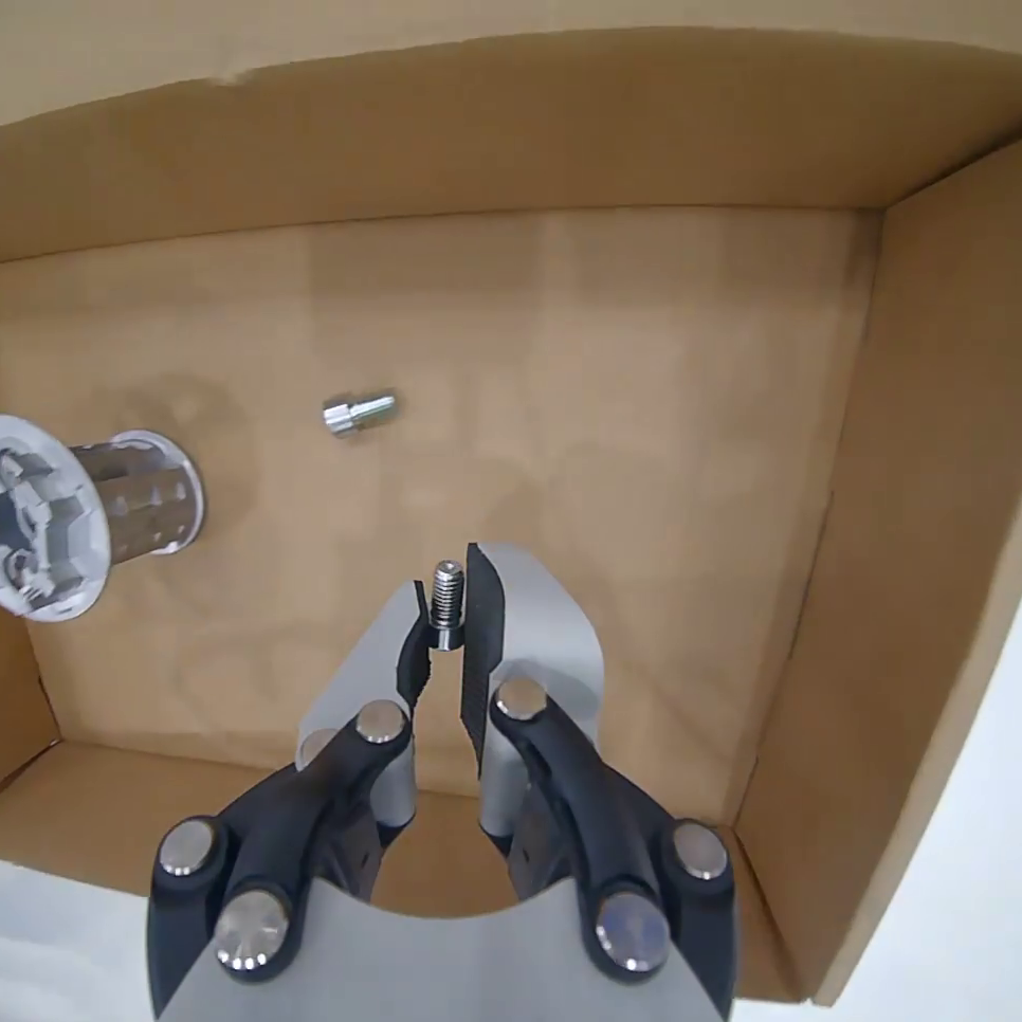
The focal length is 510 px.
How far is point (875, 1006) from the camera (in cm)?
21.5
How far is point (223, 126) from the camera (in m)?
0.101
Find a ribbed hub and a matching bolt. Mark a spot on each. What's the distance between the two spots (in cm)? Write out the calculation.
Ribbed hub: pixel (59, 518), depth ≈ 13.5 cm
Matching bolt: pixel (356, 413), depth ≈ 16.3 cm
Difference in the image plane ≈ 8.3 cm
Depth difference = 16.3 − 13.5 = 2.8 cm
Distance = √(difference in the image plane² + depth difference²) = √(8.3² + 2.8²) = 8.8 cm
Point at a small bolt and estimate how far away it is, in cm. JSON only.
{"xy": [443, 612], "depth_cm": 11.4}
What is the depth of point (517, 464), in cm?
16.8
